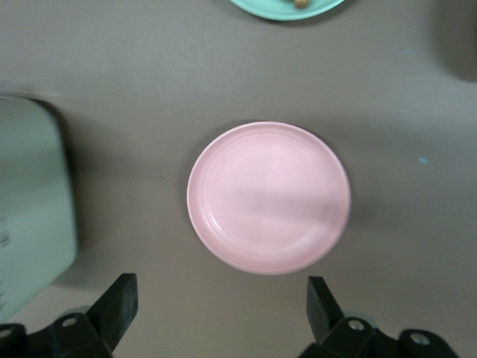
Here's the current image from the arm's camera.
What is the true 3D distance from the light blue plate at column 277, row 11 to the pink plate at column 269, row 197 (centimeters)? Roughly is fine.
Roughly 21 centimeters.
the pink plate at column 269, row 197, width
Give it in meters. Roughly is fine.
Roughly 0.20 meters.
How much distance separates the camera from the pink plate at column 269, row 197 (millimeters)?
Roughly 376 millimeters.
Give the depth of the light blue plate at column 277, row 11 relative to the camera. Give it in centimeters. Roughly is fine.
Roughly 31 centimeters.
